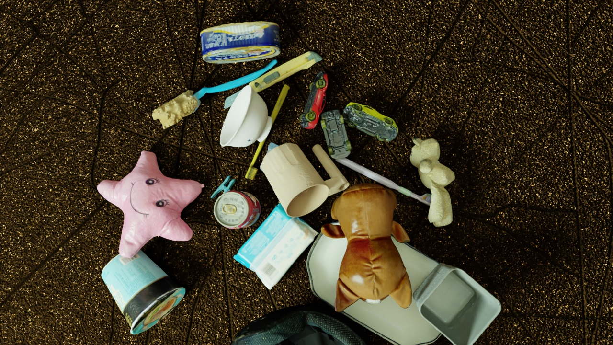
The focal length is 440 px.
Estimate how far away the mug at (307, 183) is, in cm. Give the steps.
Edge pixels: (277, 145), (319, 207)
True size parallel to the image plane ~ 13.0 cm
Size in the image = sqrt((319 - 277)**2 + (207 - 145)**2) = 75 px
Depth = focal length * true size / size in the image = 440 * 13.0 / 75 = 76.3 cm
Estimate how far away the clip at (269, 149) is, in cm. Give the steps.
Edge pixels: (276, 144), (260, 169)
True size parallel to the image plane ~ 5.5 cm
Size in the image = sqrt((276 - 260)**2 + (169 - 144)**2) = 30 px
Depth = focal length * true size / size in the image = 440 * 5.5 / 30 = 80.7 cm
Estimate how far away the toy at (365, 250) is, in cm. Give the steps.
Edge pixels: (367, 183), (367, 302)
True size parallel to the image plane ~ 19.1 cm
Size in the image = 302 - 183 = 119 px
Depth = focal length * true size / size in the image = 440 * 19.1 / 119 = 70.6 cm
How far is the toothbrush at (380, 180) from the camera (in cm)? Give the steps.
Edge pixels: (338, 159), (430, 200)
True size parallel to the image plane ~ 18.2 cm
Size in the image = sqrt((430 - 338)**2 + (200 - 159)**2) = 101 px
Depth = focal length * true size / size in the image = 440 * 18.2 / 101 = 79.3 cm
